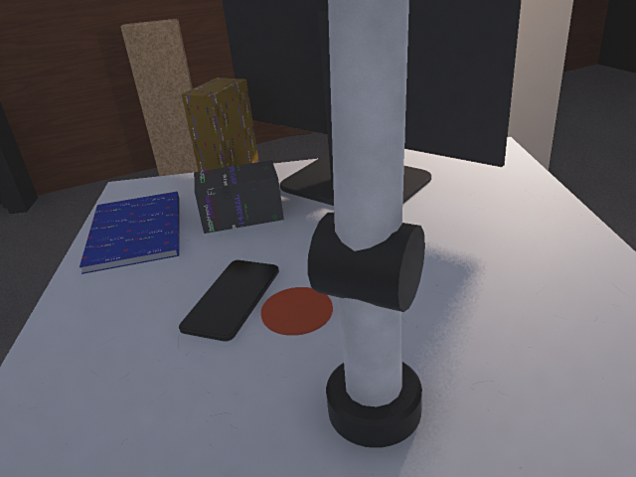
How far from the camera would you say the monitor at <439, 79> is?
1. 18in
2. 29in
3. 48in
Answer:
2.
Which is more close to camera, the point at <271, 380> or the phone at <230, 300>?
1. the phone at <230, 300>
2. the point at <271, 380>
Answer:
2.
Along the viewing direction, how far away is the box at <221, 123>?
1. 34in
2. 22in
3. 9in
4. 14in
Answer:
1.
Please determine whether the point at <223, 160> is closer to the camera than the point at <361, 0>.
1. Yes
2. No
Answer:
2.
How far is the book at <132, 233> from where the picture was taken?
1. 32in
2. 13in
3. 9in
4. 21in
Answer:
1.
